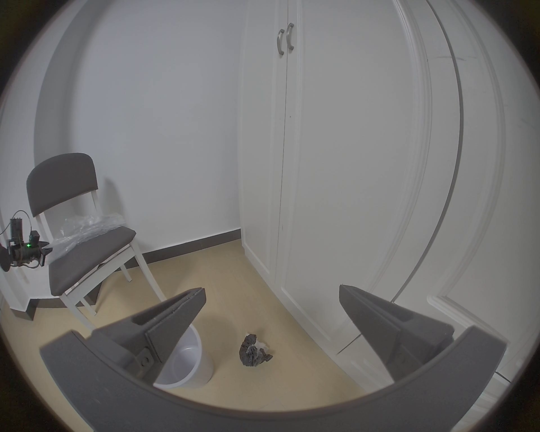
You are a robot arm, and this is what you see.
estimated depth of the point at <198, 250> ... 40.0 inches
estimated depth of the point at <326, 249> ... 13.9 inches
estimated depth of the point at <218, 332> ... 20.1 inches
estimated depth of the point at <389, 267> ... 8.5 inches
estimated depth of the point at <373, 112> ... 7.2 inches
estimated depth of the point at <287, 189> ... 17.2 inches
